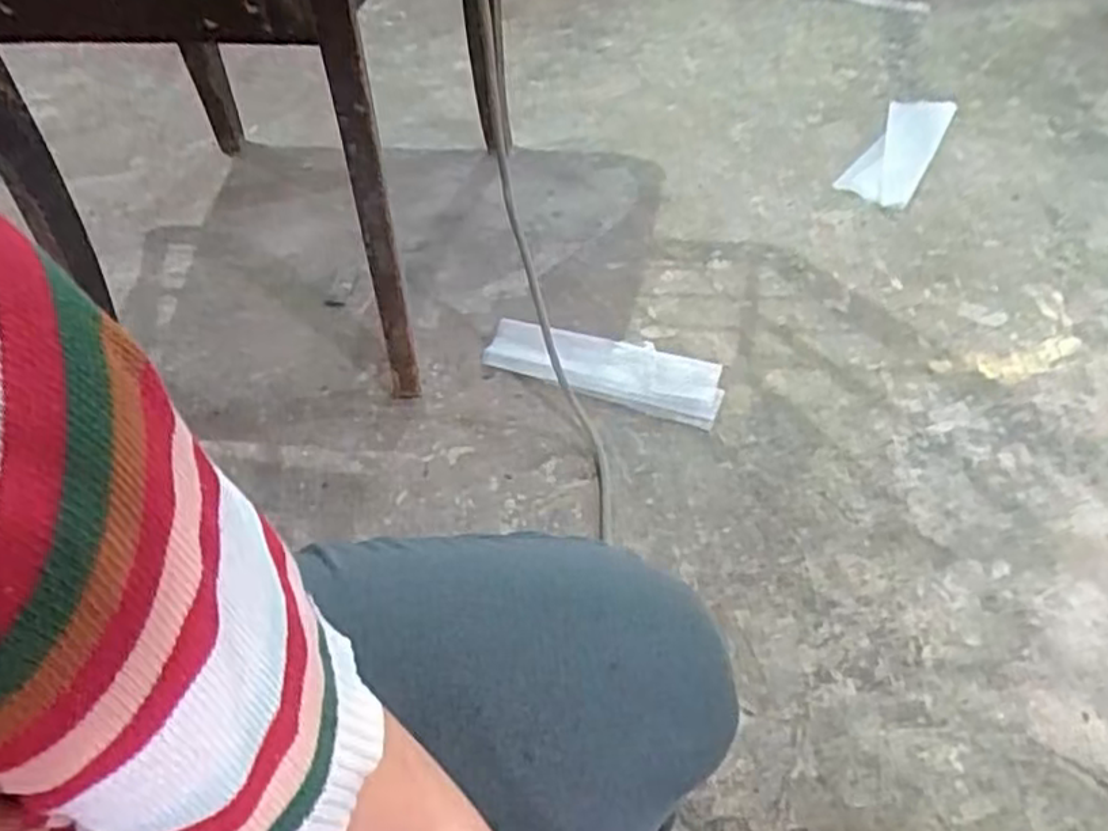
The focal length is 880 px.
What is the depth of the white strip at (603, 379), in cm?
90.4
